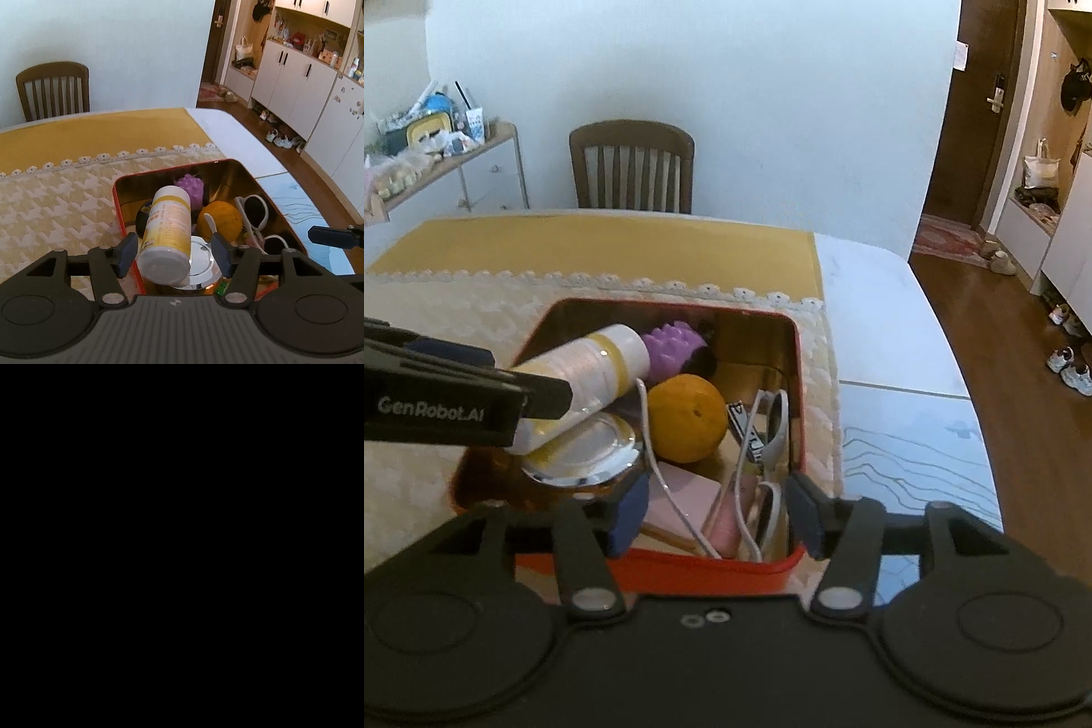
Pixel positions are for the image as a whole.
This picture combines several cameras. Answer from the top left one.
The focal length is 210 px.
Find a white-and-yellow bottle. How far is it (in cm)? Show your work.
Pixel: (166, 233)
Edges: (144, 233), (191, 237)
Apparent size = √((191 - 144)² + (237 - 233)²) = 47 px
Physical size ≈ 4.1 cm
Distance = focal length · physical size / apparent size = 210 · 4.1 / 47 = 18.3 cm
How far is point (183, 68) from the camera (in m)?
1.09
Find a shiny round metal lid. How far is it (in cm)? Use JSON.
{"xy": [199, 263], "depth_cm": 19.5}
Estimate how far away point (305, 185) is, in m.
1.53
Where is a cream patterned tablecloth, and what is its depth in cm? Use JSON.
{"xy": [22, 212], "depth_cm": 25.1}
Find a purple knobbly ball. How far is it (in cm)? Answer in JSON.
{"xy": [191, 186], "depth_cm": 25.9}
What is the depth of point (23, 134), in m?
0.38
